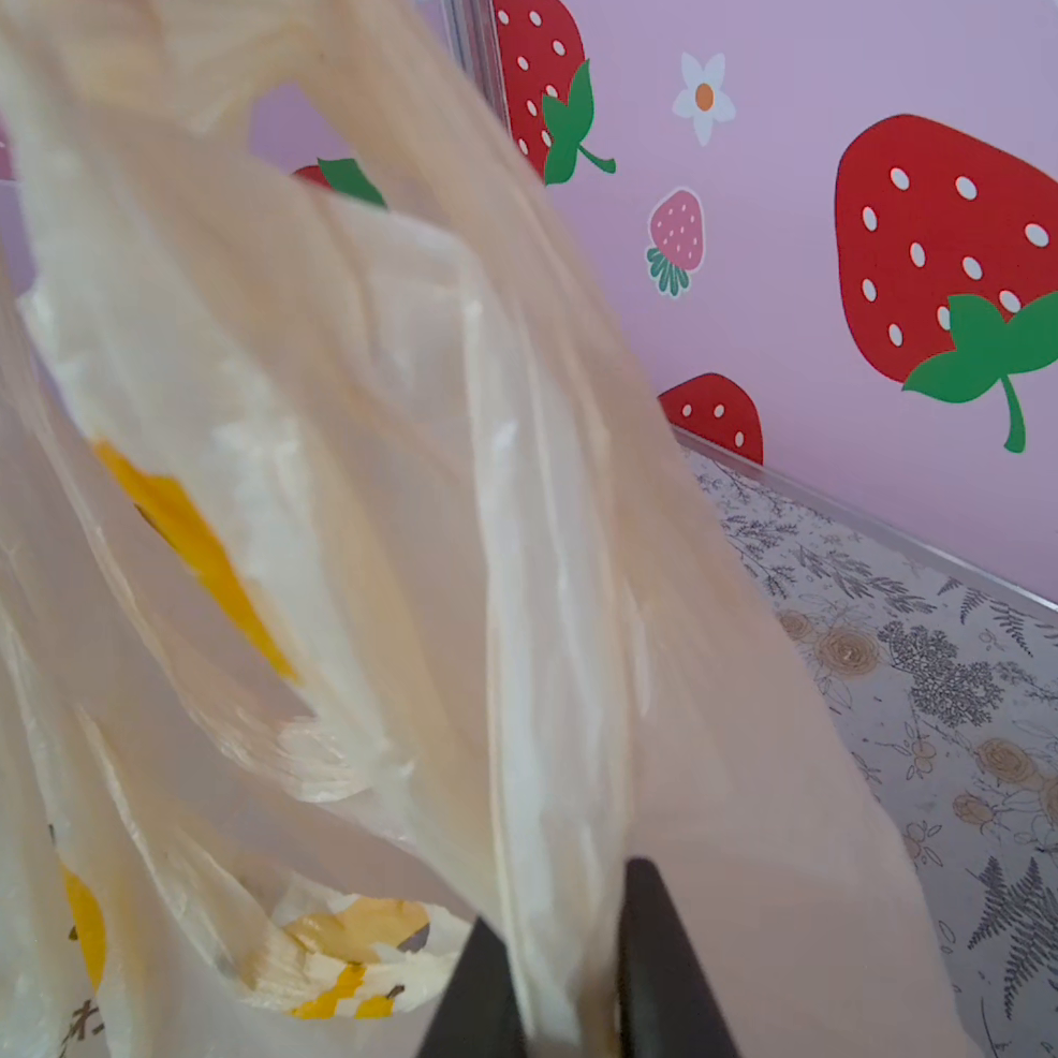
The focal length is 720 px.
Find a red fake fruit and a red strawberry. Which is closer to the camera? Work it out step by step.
Red fake fruit: pixel (956, 218), depth ≈ 46.6 cm
Red strawberry: pixel (706, 406), depth ≈ 71.9 cm
Depths: 46.6 < 71.9
Closer to the camera: red fake fruit
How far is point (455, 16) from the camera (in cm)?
70.6
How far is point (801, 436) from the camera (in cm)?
64.0
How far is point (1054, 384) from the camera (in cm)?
46.1
